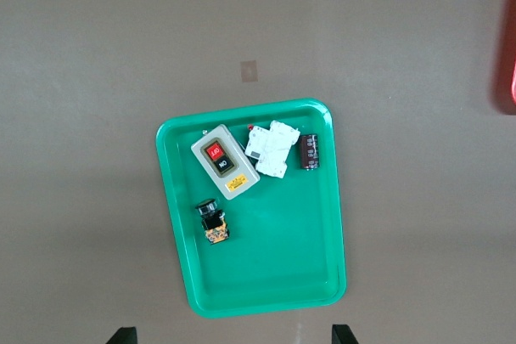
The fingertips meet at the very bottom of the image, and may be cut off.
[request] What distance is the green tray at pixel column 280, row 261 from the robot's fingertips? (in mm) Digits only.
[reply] 396
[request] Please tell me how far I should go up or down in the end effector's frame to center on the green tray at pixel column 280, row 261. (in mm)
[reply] down 62
